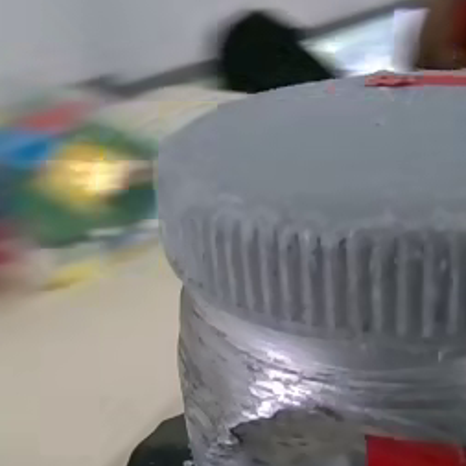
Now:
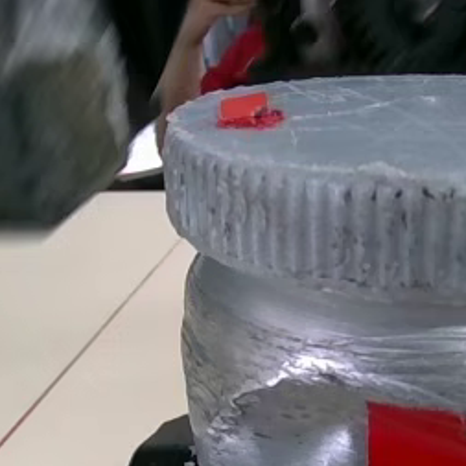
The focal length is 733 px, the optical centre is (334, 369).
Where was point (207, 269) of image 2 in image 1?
on the gripper
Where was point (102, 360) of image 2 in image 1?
hidden
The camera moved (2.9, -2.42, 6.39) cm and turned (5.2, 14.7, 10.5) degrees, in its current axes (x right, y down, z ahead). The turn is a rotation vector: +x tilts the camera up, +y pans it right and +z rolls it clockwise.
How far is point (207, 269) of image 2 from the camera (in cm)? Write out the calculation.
Match in image 1: it moves with the camera, so can't triangulate
Depth ≈ 6.5 cm
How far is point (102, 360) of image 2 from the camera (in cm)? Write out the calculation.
Match in image 1: hidden, so can't triangulate
Depth ≈ 38.2 cm
